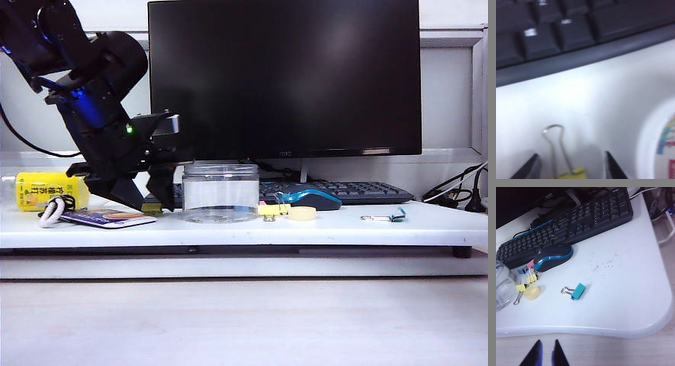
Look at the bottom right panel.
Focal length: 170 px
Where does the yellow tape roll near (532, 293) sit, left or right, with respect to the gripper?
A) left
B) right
A)
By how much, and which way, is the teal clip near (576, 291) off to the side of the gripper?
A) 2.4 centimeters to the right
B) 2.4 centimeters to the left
A)
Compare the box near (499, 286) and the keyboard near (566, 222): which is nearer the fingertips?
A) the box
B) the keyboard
A)
